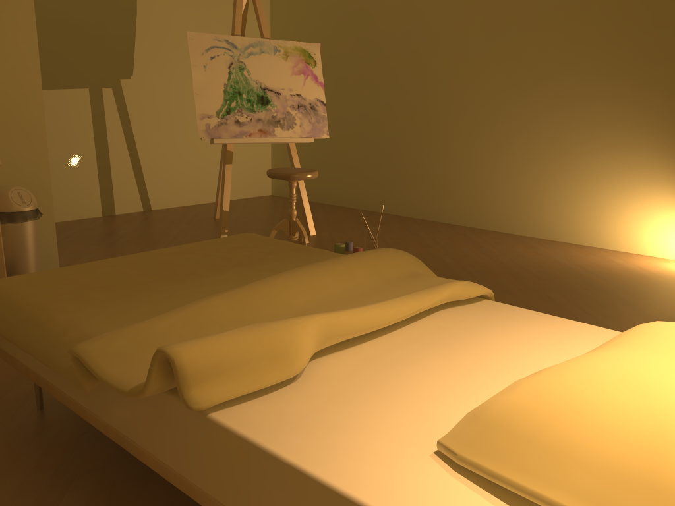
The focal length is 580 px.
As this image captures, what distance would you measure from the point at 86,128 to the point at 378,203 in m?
2.65

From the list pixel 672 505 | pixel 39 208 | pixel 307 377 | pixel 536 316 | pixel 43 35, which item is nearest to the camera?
pixel 672 505

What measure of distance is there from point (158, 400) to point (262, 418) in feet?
0.87

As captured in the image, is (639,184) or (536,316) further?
(639,184)

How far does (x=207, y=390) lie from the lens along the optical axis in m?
1.13

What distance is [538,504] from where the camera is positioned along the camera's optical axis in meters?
0.84

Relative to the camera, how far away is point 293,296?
1616 mm

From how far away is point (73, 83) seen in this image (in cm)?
472

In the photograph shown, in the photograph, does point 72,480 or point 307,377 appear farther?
point 72,480

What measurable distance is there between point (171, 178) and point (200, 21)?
150 centimetres

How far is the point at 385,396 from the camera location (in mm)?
1205

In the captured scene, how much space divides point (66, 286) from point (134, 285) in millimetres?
194

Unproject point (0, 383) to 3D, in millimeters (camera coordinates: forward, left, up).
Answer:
(2042, 1175, -457)

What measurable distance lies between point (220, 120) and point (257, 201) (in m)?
2.11

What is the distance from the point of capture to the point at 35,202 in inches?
120

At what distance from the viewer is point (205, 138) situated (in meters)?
3.97

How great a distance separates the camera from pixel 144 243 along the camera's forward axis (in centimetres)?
415

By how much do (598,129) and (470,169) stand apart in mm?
1055

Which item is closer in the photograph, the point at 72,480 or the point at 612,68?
the point at 72,480

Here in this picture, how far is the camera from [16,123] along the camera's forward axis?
316cm

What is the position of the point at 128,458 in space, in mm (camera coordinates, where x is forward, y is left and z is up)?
(1626, 582, -573)

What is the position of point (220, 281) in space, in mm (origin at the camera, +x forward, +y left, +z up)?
(1835, 367, -90)

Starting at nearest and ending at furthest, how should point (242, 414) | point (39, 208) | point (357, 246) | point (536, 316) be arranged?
1. point (242, 414)
2. point (536, 316)
3. point (39, 208)
4. point (357, 246)
